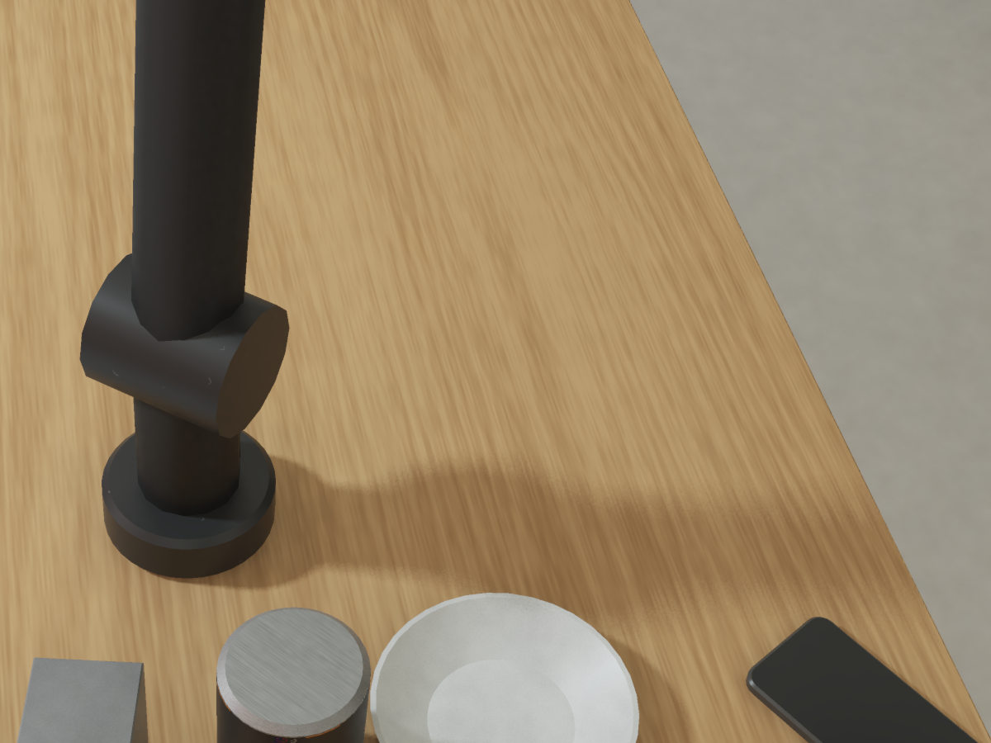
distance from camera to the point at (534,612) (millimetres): 985
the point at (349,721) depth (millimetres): 829
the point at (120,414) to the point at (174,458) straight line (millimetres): 141
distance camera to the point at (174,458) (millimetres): 950
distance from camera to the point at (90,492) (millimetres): 1033
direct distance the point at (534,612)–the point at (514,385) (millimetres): 195
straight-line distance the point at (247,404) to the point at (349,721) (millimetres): 189
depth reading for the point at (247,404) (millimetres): 926
